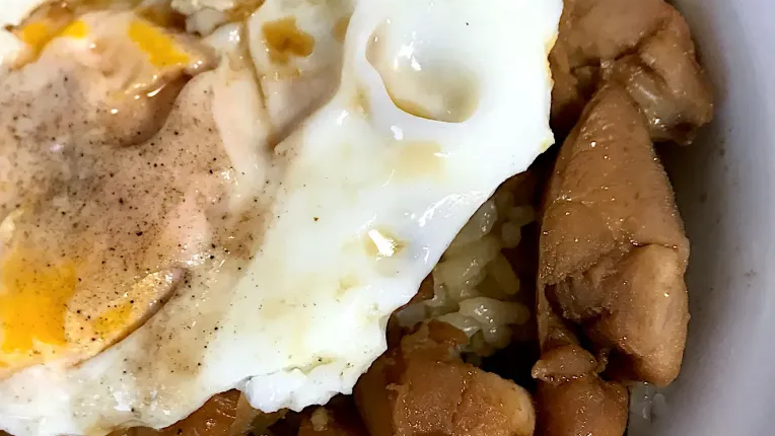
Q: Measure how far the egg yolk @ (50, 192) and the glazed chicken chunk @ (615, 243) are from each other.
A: roughly 7.0cm
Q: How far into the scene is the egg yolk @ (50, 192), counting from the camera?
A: roughly 16.6cm
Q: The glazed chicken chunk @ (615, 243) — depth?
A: roughly 17.0cm
